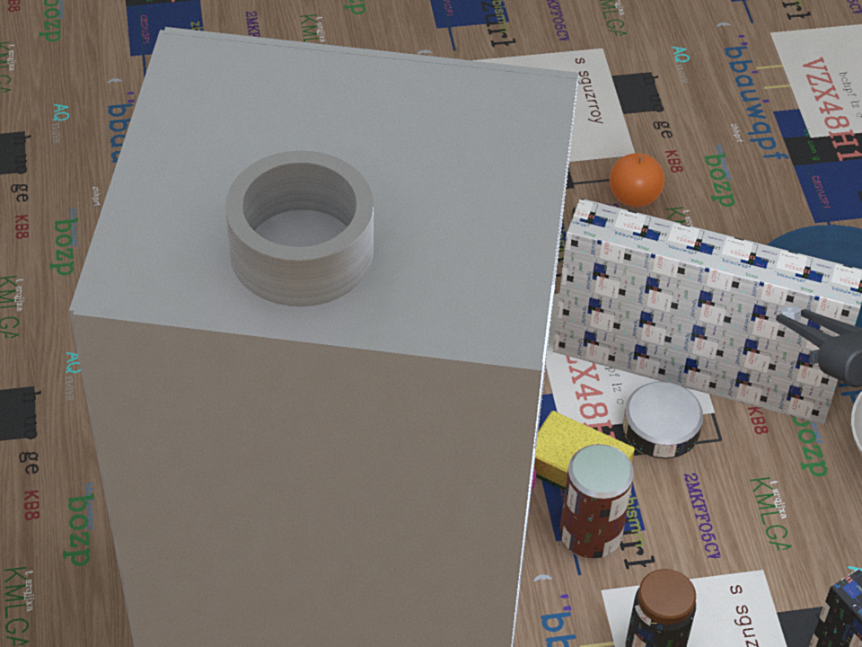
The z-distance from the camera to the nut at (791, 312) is 1.9 m.
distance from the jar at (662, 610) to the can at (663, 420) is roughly 0.3 m
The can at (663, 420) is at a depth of 2.1 m.
